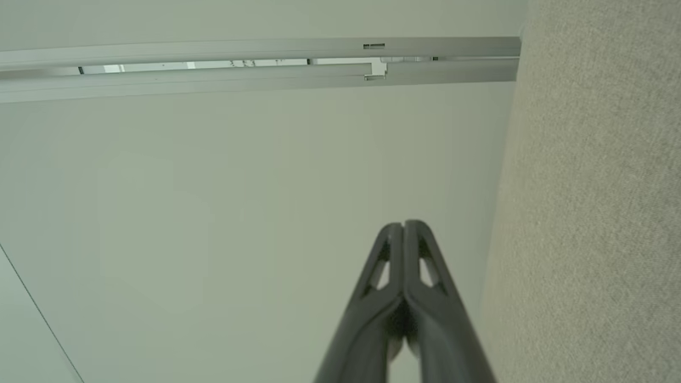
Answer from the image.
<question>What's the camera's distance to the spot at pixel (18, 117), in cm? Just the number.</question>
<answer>73</answer>
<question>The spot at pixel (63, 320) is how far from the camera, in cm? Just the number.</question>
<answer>91</answer>
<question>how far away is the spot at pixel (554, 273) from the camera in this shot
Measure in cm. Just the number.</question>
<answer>28</answer>
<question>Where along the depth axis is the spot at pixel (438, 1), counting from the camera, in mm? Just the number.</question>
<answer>615</answer>
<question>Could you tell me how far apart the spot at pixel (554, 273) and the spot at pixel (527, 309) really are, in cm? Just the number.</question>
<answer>8</answer>
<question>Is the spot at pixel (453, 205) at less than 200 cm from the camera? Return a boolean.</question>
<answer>true</answer>
